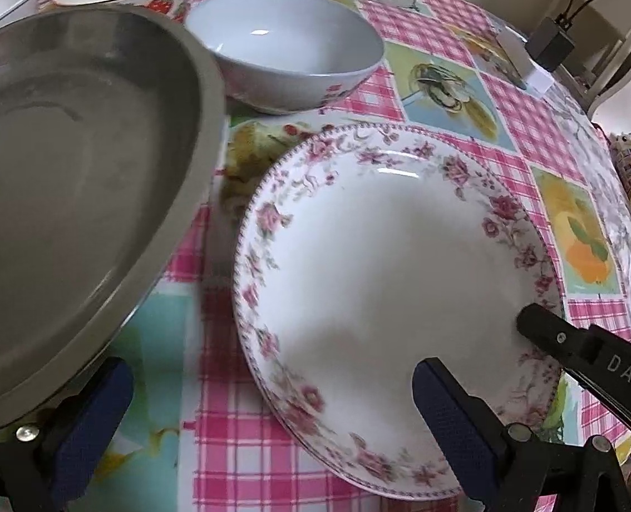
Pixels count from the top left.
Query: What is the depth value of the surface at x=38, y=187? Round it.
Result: Around 11cm.
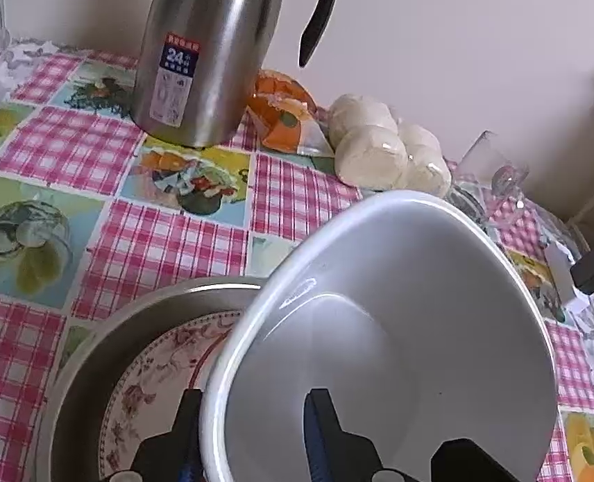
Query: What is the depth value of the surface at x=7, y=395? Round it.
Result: Around 20cm.
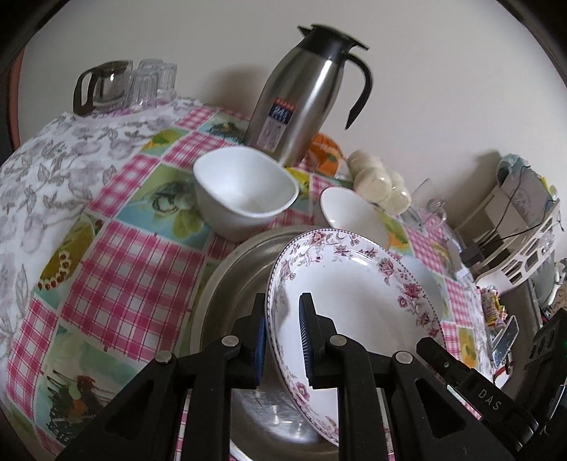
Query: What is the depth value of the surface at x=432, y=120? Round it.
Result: Around 43cm.
